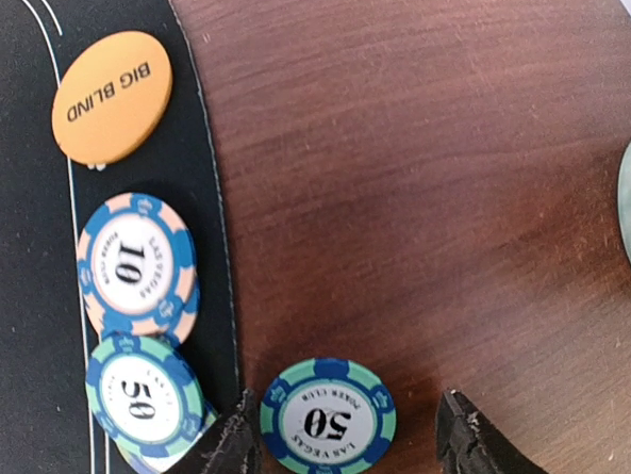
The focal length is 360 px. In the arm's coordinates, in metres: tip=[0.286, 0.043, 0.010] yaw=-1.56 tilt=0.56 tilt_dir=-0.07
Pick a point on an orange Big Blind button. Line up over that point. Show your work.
Orange Big Blind button: at (112, 97)
Spot straight below the gripper: (351, 413)
Offset right in the picture ~ -0.076 m
Offset up in the picture ~ 0.096 m
Picture right, in the arm's axes = (cos(yaw), sin(yaw)) = (cos(-1.56), sin(-1.56)) = (0.011, -1.000)
Picture up, in the arm's axes = (-sin(yaw), cos(yaw)) = (1.000, 0.011)
Move = offset right * picture right + offset up * picture up = -0.076 * (0.011, -1.000) + 0.096 * (1.000, 0.011) = (0.095, 0.077) m
New position = tip + move = (0.286, 0.043) + (0.095, 0.077) = (0.381, 0.120) m
Distance to move = sqrt(0.095**2 + 0.077**2) = 0.122 m
Lined up already (within 0.02 m)? 0.122 >= 0.02, so no
